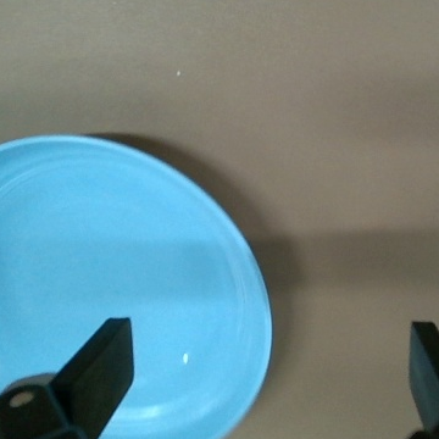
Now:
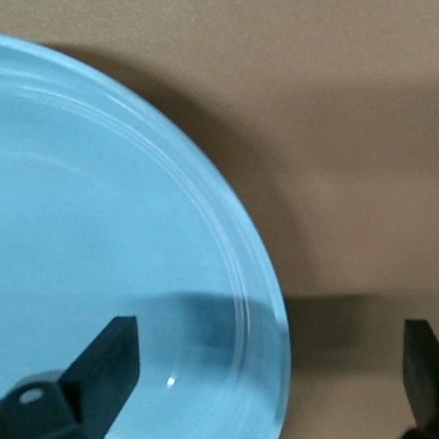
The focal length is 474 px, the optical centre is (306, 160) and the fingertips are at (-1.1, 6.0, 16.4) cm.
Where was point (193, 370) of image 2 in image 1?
[203, 346]
